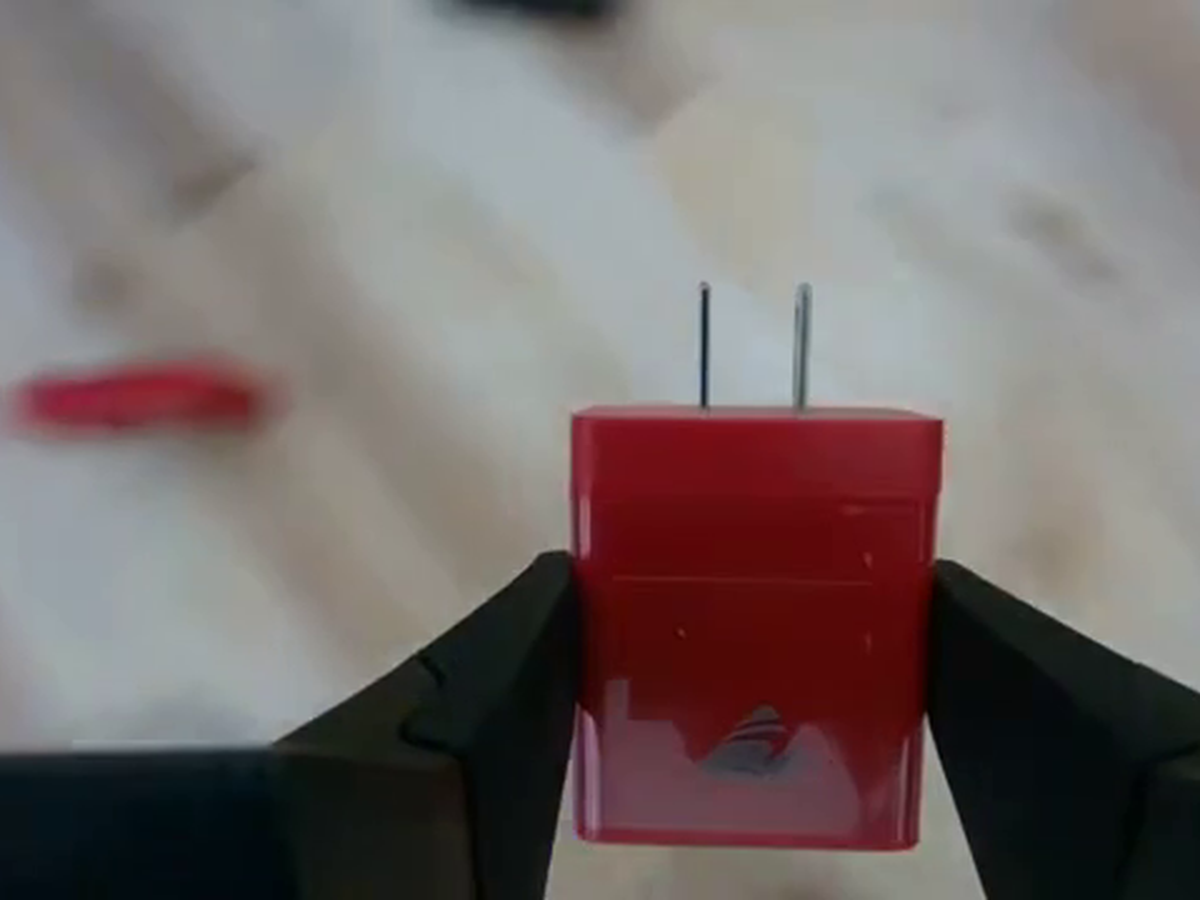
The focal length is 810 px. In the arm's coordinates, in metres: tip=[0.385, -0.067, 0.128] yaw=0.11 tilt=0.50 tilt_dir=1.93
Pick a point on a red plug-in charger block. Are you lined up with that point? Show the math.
Red plug-in charger block: at (753, 511)
Spot straight below the gripper: (750, 592)
Error right in the picture: about 0.001 m
Error up in the picture: about 0.010 m
Picture right, in the arm's axes = (cos(yaw), sin(yaw)) = (cos(0.11), sin(0.11)) = (0.994, 0.110)
Picture up, in the arm's axes = (-sin(yaw), cos(yaw)) = (-0.110, 0.994)
Move = error right * picture right + error up * picture up = 0.001 * (0.994, 0.110) + 0.010 * (-0.110, 0.994) = (0.000, 0.010) m
New position = tip + move = (0.385, -0.067) + (0.000, 0.010) = (0.385, -0.057) m
Length of the move = sqrt(0.000^2 + 0.010^2) = 0.010 m
Lined up (within 0.02 m)? 0.010 < 0.02, so yes
